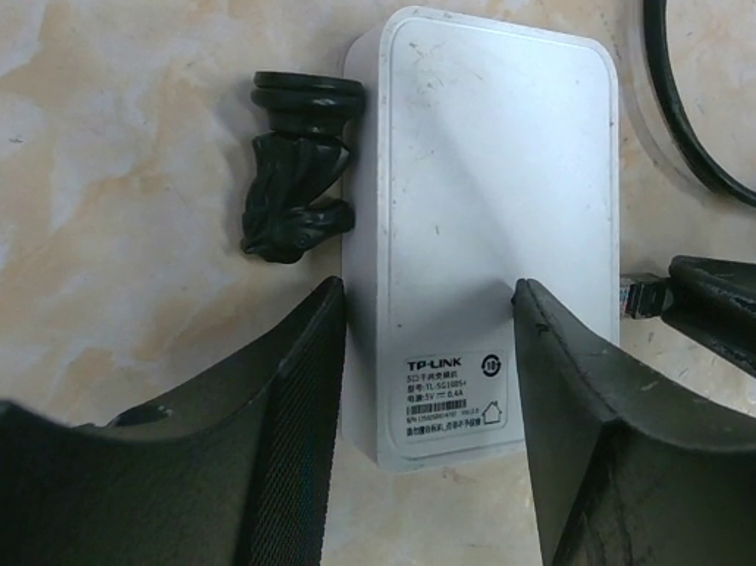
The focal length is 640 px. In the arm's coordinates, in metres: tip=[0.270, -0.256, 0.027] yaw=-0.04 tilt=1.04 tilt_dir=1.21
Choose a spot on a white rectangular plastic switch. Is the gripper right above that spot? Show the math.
White rectangular plastic switch: at (480, 181)
Spot straight below the gripper: (433, 296)
Offset right in the picture ~ 0.008 m
Offset up in the picture ~ 0.026 m
Picture right, in the arm's axes = (cos(yaw), sin(yaw)) = (cos(-0.04), sin(-0.04)) = (0.999, -0.040)
Picture up, in the arm's axes = (-sin(yaw), cos(yaw)) = (0.040, 0.999)
Move = offset right * picture right + offset up * picture up = 0.008 * (0.999, -0.040) + 0.026 * (0.040, 0.999) = (0.009, 0.026) m
Goal = tip + move = (0.270, -0.256) + (0.009, 0.026) = (0.279, -0.230) m
Distance to move = sqrt(0.009**2 + 0.026**2) = 0.028 m
Lined up (within 0.02 m)? 0.028 >= 0.02, so no
